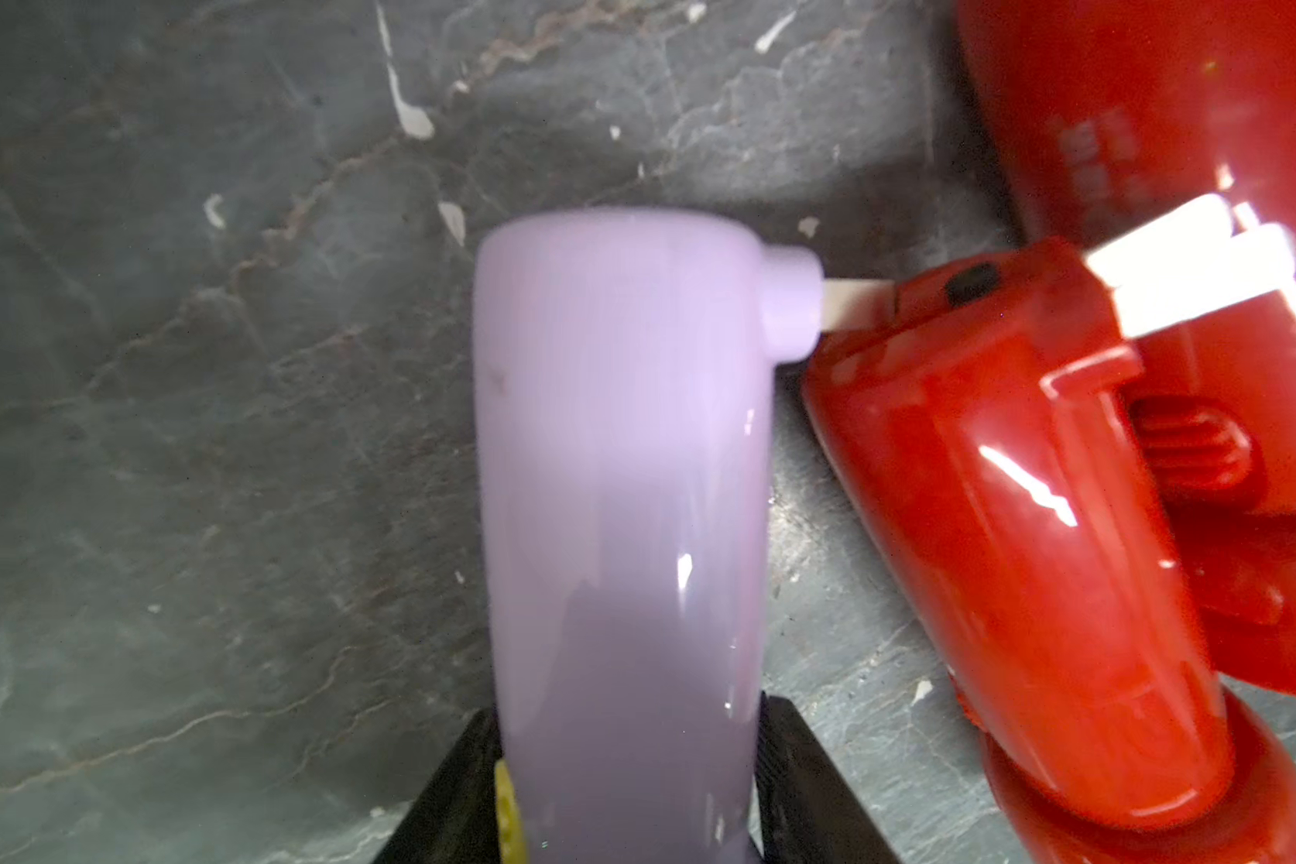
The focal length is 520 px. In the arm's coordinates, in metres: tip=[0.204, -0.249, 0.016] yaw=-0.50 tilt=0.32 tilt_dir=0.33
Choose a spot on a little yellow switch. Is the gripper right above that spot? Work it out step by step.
Little yellow switch: at (509, 817)
Where the gripper would land: (631, 724)
Error right in the image ~ -0.022 m
Error up in the image ~ 0.007 m (measured parallel to the ground, though from here the point appears below the landing spot)
Image right, in the arm's axes = (cos(yaw), sin(yaw)) = (cos(-0.50), sin(-0.50)) = (0.878, -0.479)
Image up, in the arm's axes = (-sin(yaw), cos(yaw)) = (0.479, 0.878)
Move = error right * image right + error up * image up = -0.022 * (0.878, -0.479) + 0.007 * (0.479, 0.878) = (-0.016, 0.017) m
Goal = tip + move = (0.204, -0.249) + (-0.016, 0.017) = (0.188, -0.232) m
Length of the move = sqrt((-0.016)**2 + 0.017**2) = 0.023 m
Lined up (within 0.02 m)? 0.023 >= 0.02, so no
